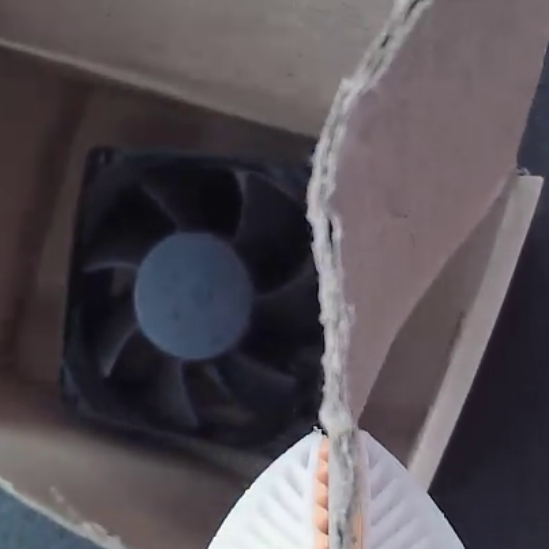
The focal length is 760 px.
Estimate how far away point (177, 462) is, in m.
0.256
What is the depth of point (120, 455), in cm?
24.6
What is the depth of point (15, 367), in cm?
27.7
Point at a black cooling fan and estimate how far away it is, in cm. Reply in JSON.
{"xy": [195, 309], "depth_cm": 23.9}
